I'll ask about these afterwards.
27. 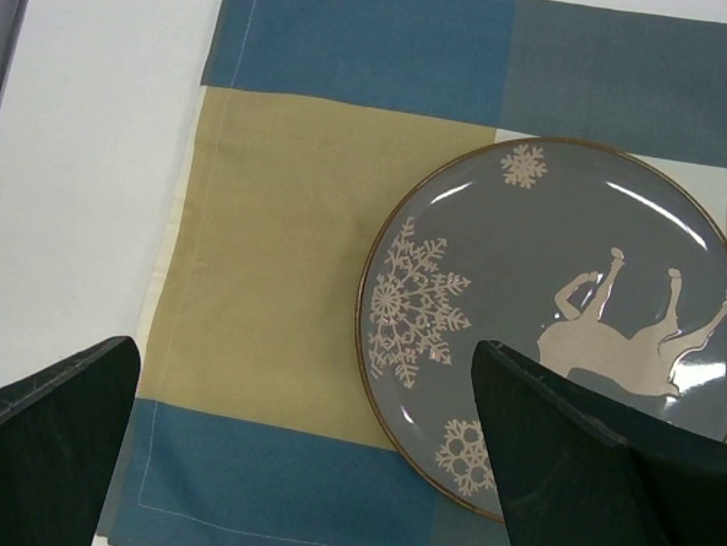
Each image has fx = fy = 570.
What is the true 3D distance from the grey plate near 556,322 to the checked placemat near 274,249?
around 16.7 centimetres

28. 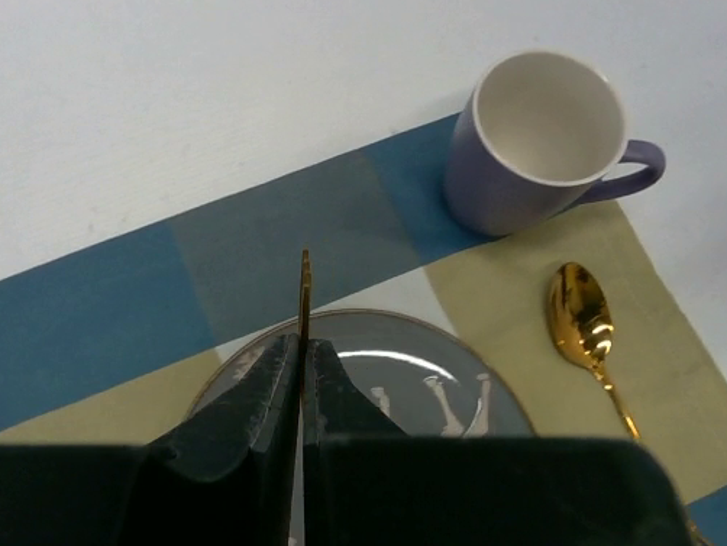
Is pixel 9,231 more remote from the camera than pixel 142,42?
nope

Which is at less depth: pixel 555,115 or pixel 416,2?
pixel 555,115

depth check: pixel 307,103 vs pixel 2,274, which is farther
pixel 307,103

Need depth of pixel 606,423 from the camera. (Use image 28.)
around 35.1 centimetres

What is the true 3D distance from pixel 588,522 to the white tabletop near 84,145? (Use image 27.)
around 35.5 centimetres

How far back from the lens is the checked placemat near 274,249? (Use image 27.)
around 33.3 centimetres

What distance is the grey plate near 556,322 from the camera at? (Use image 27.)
around 32.5 centimetres

